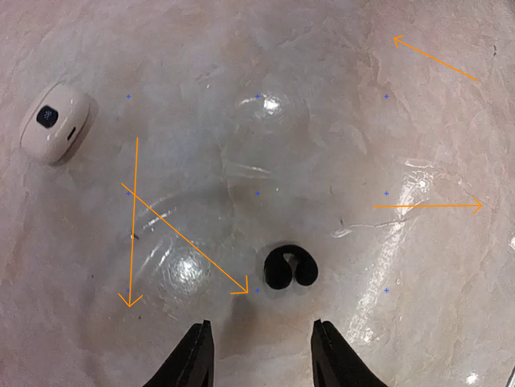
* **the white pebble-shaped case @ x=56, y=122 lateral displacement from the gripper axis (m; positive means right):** -0.120
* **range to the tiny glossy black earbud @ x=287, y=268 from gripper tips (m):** 0.052
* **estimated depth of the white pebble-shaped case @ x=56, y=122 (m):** 0.135
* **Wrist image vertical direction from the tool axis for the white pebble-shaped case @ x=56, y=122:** up
